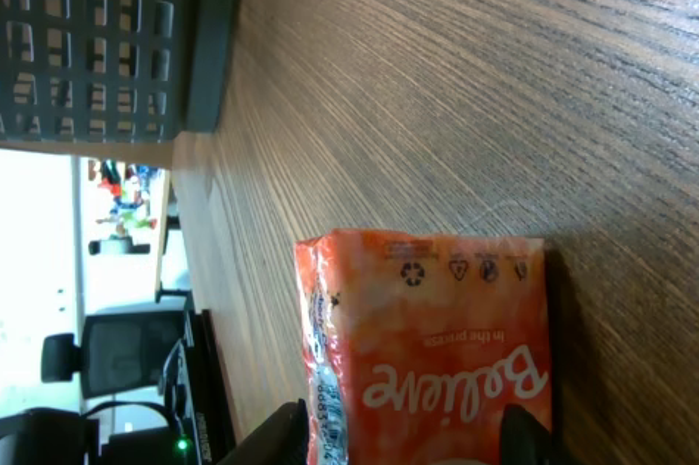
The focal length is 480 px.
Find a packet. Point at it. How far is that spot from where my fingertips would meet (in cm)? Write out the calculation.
Where the fingertips would meet: pixel (402, 425), depth ≈ 9.5 cm
Packet: pixel (426, 309), depth ≈ 8.9 cm
Ahead = object depth - fingertip depth = 8.9 - 9.5 = -0.6 cm
Right of the fingertips ≈ 0.4 cm
Down from the fingertips ≈ -2.4 cm
Total distance = sqrt(ahead^2 + right^2 + down^2) = sqrt((-0.6)^2 + 0.4^2 + (-2.4)^2) = 2.5 cm
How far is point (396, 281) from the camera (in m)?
0.09
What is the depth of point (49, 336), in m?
2.46
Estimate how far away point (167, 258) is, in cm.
237.9
